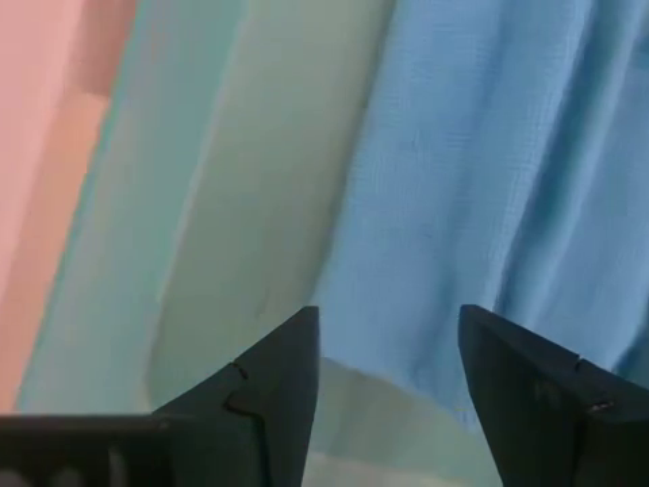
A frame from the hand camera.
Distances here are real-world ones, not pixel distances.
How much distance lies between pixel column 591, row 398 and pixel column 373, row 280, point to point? around 83 mm
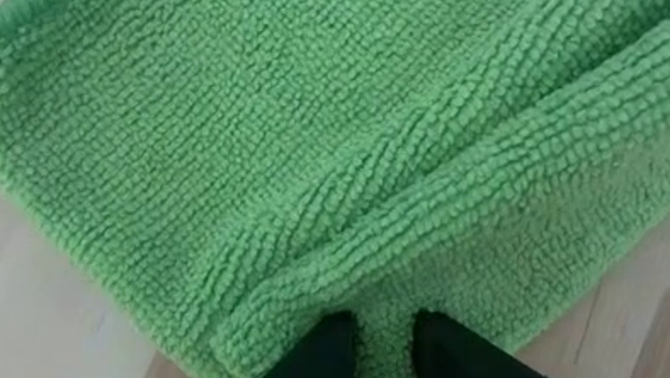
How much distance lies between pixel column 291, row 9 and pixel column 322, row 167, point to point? around 33 mm
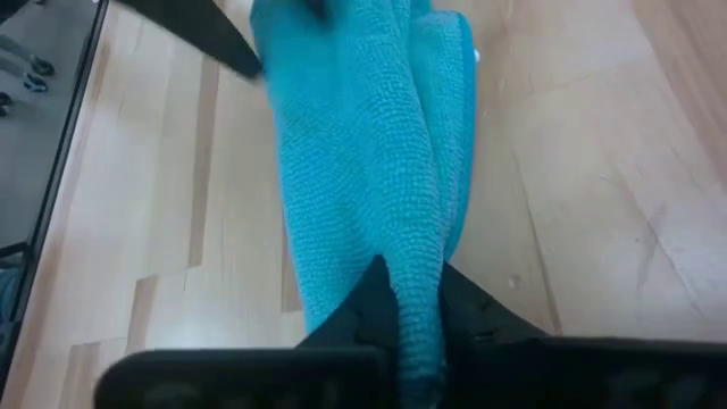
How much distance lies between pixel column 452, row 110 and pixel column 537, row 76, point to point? around 26 mm
